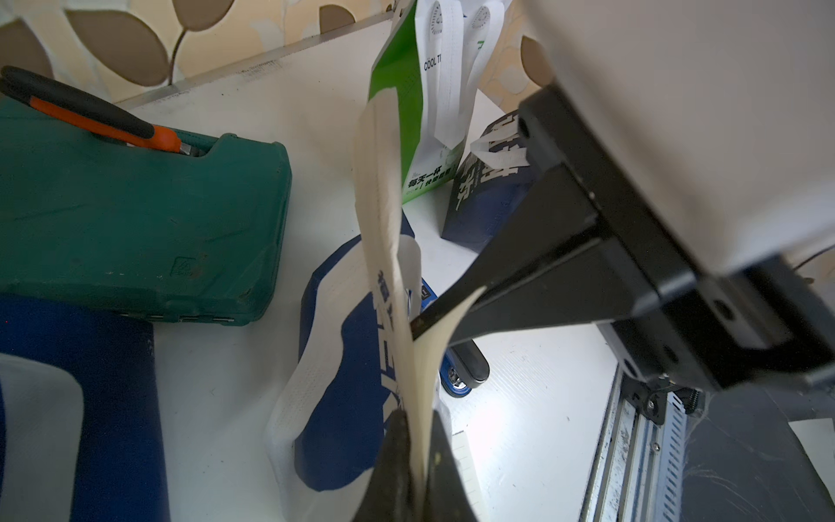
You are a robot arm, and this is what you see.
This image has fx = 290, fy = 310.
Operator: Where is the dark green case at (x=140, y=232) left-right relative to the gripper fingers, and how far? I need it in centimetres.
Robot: Left by 23.8 cm
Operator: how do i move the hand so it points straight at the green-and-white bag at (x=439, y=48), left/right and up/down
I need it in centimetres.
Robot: Right by 2.1 cm, up by 13.0 cm
